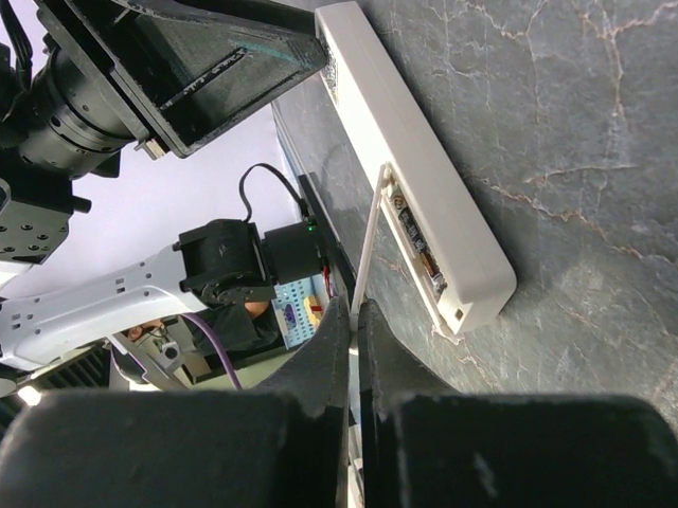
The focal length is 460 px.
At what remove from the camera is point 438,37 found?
0.14 meters

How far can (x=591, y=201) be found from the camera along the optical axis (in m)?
0.10

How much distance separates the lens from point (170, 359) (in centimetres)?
96.5

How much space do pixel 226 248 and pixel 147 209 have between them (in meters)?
0.37

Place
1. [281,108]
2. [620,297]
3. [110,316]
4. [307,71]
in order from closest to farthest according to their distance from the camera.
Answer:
[620,297]
[307,71]
[110,316]
[281,108]

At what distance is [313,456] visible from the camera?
48 millimetres

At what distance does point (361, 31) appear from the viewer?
18.7cm

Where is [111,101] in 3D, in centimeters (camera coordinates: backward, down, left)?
(-22.2, -7.3, 10.8)

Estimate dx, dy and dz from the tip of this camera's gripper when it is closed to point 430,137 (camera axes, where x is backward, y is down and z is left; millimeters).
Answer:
(-9, -58, -26)

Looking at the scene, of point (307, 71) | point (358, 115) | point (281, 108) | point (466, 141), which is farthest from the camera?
point (281, 108)

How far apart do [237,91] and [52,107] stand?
112 mm

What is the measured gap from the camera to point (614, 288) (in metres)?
0.10

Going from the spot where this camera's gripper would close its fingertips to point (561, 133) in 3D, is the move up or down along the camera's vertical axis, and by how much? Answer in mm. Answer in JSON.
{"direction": "up", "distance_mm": 44}

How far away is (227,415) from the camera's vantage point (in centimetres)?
3.4

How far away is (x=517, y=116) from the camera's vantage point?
114mm

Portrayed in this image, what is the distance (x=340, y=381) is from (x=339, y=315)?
3.9 centimetres

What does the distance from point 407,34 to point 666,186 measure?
0.12 metres

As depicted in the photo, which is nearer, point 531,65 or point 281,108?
point 531,65

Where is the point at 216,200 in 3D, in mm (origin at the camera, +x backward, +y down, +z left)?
(-799, -92, 210)

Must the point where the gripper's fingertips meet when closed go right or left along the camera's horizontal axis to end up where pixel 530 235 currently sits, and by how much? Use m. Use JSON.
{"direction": "right", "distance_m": 0.047}

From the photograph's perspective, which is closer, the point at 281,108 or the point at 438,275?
the point at 438,275

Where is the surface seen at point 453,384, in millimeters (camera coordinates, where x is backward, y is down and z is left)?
(-227, 66, -58)

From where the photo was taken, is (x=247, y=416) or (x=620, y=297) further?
(x=620, y=297)

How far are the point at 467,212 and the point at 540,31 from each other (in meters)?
0.06

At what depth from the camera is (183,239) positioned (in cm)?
47.9

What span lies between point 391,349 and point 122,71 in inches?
7.27

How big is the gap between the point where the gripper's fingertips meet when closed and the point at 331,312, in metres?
0.02
